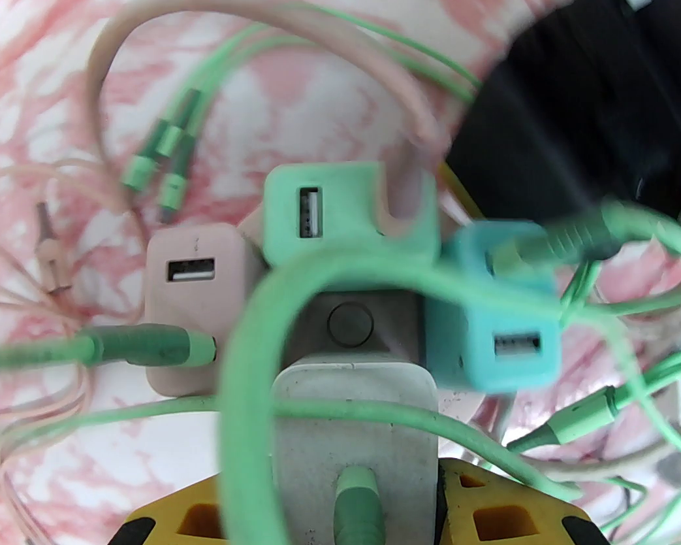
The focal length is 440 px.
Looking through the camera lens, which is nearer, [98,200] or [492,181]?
[492,181]

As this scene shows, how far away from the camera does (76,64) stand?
0.575 ft

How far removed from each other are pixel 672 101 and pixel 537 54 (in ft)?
0.114

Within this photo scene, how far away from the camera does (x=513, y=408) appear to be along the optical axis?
17.6cm

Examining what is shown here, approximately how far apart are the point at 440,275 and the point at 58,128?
0.199 m

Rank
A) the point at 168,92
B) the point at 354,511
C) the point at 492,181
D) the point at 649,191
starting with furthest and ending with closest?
the point at 168,92 > the point at 492,181 > the point at 649,191 > the point at 354,511

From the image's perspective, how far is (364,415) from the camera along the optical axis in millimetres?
69

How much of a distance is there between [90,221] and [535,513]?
0.197 metres

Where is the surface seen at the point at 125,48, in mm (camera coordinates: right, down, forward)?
(-107, -109, 175)

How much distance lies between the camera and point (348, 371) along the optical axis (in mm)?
72

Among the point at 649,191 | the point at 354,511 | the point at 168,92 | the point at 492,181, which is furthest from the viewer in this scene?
the point at 168,92

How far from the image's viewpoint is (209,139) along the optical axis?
0.176 meters

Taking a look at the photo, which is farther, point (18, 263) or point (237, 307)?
point (18, 263)

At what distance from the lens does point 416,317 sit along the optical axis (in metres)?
0.102

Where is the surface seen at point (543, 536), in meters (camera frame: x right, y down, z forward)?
(0.033, 0.044, 0.056)

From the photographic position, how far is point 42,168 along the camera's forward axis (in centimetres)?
17.5

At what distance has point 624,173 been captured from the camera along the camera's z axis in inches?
3.44

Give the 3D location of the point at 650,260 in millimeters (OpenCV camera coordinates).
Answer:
(152, -5, 176)

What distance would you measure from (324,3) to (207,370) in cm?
17.1

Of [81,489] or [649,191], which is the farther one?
[81,489]

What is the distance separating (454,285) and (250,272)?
0.129 ft

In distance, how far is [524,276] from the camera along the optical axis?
0.084 metres

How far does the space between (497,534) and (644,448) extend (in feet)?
0.567
